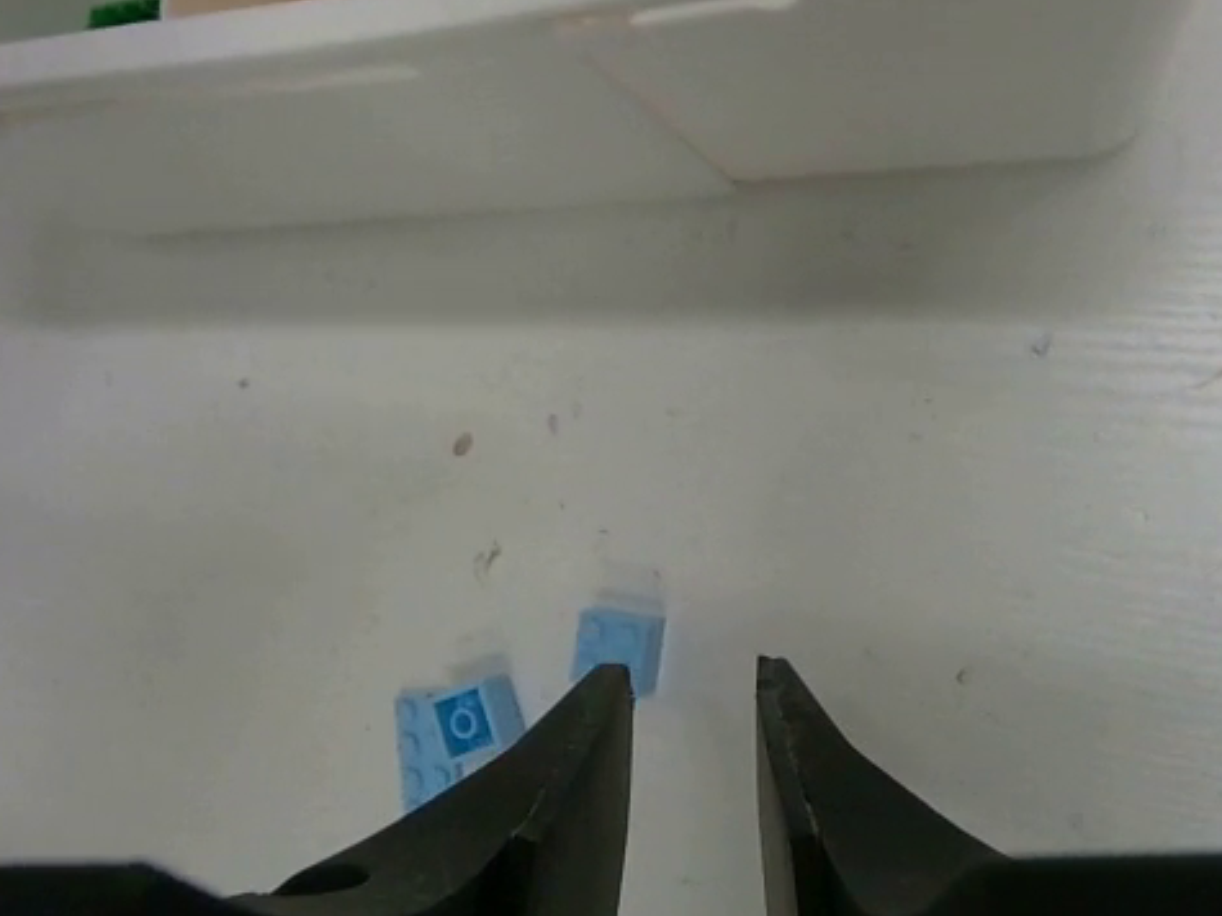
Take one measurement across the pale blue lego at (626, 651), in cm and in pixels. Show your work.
Physical span ≈ 1.8 cm
Edges: (578, 644), (659, 656)
Span in pixels = √((659 − 578)² + (656 − 644)²) = 82 px
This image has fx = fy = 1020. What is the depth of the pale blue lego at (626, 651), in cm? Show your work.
Distance from the camera = focal length × physical span / span in pixels = 1020 × 1.8 / 82 = 22.4 cm
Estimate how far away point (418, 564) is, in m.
0.24
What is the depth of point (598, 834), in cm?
12.0
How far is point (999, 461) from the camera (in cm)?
19.1
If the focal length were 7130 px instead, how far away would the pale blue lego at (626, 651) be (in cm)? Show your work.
Distance from the camera = focal length × physical span / span in pixels = 7130 × 1.8 / 82 = 156.5 cm
